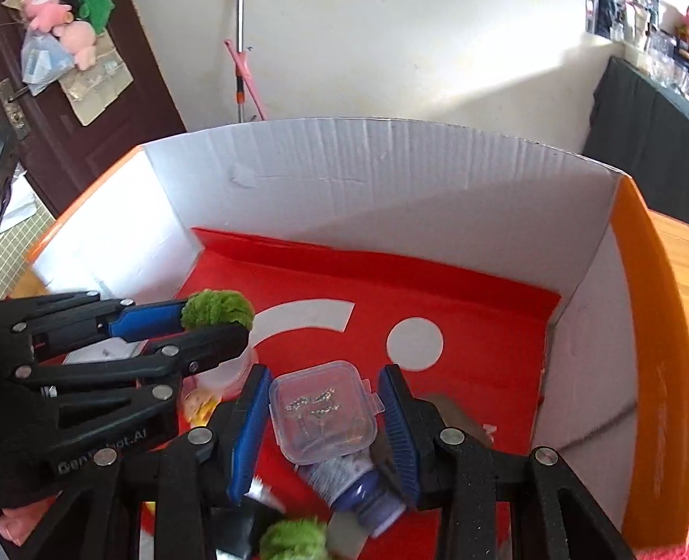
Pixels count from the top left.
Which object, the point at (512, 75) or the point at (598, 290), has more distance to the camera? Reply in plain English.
Comparing the point at (598, 290) and the point at (512, 75), the more distant object is the point at (512, 75).
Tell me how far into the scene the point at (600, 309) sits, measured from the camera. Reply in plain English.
The distance between the lens and the point at (600, 309) is 10.1 cm.
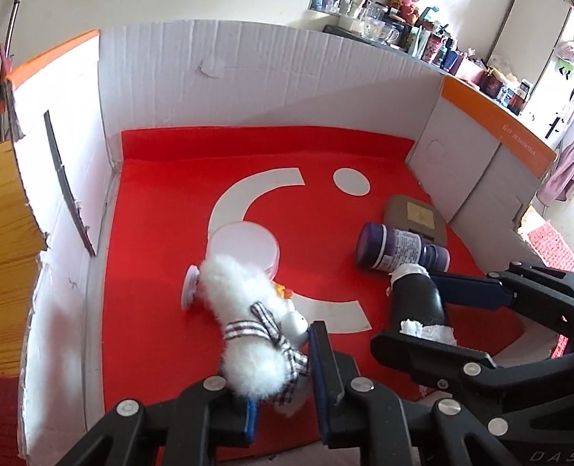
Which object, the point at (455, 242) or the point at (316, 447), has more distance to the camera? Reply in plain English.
Comparing the point at (316, 447) and the point at (455, 242), the more distant object is the point at (455, 242).
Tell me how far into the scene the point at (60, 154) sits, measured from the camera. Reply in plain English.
The distance between the lens and the point at (60, 154) is 9.5 cm.
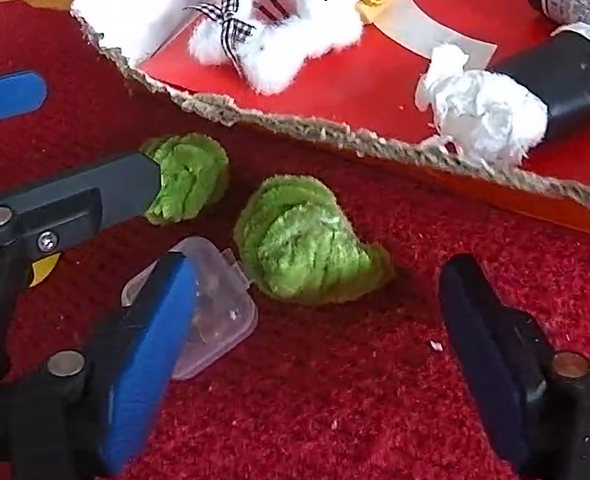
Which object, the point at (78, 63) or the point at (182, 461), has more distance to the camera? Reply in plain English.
Comparing the point at (182, 461) and the point at (78, 63), the more distant object is the point at (78, 63).
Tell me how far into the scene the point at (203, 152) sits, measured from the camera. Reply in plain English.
The distance between the lens and the point at (203, 152) is 14.9 cm.
